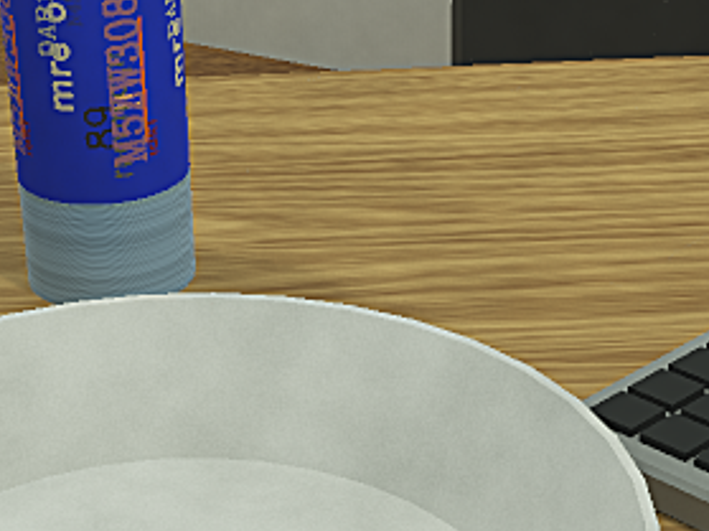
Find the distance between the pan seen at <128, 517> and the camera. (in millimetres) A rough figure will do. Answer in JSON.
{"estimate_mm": 545}

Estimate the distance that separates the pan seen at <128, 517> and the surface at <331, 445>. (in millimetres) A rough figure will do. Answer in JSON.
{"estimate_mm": 63}

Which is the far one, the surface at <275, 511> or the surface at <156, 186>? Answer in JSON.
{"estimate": "surface at <156, 186>"}

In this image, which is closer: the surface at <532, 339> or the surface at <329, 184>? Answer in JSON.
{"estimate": "surface at <532, 339>"}

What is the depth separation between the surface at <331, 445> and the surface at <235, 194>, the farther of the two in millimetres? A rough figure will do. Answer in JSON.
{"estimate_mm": 193}

